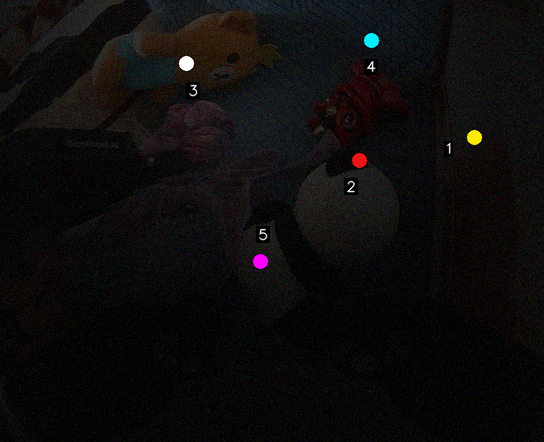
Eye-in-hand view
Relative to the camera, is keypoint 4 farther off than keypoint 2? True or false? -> True.
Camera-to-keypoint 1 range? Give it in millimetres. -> Around 149 millimeters.
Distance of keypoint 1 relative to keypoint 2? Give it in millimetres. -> Around 122 millimeters.
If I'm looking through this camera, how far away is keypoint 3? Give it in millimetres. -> Around 266 millimeters.
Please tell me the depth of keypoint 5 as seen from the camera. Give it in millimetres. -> Around 110 millimeters.
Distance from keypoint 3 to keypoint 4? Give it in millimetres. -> Around 196 millimeters.
